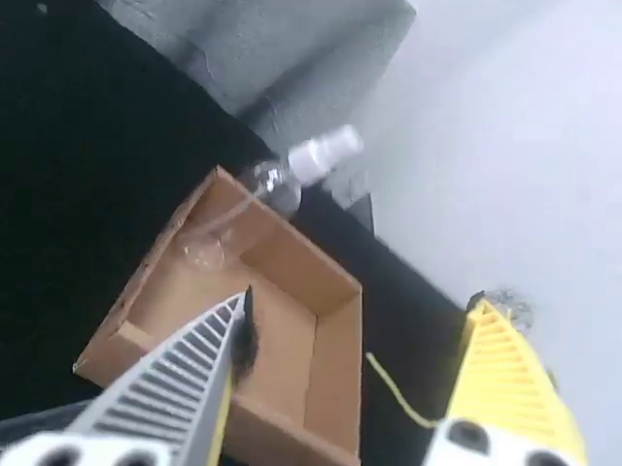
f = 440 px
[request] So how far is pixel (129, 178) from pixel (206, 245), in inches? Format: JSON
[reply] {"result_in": 3.4}
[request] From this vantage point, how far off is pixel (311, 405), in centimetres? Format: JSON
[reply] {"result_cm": 31.7}
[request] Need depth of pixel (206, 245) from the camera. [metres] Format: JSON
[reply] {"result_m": 0.313}
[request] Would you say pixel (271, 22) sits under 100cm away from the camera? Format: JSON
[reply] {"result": true}
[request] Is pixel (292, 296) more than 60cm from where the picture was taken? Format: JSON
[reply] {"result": false}
